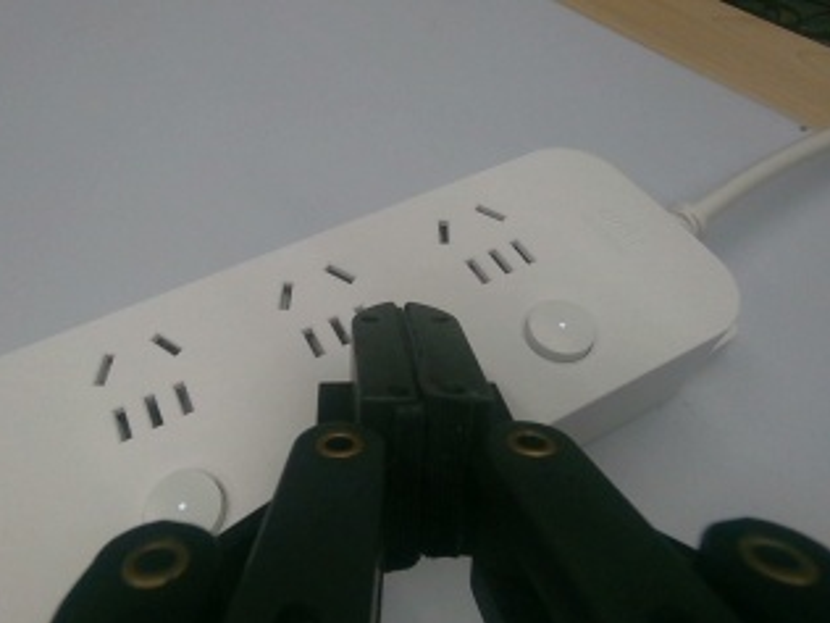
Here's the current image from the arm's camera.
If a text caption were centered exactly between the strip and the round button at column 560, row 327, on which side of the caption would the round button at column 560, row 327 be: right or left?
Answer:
right
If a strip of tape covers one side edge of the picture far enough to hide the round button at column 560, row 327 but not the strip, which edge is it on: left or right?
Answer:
right
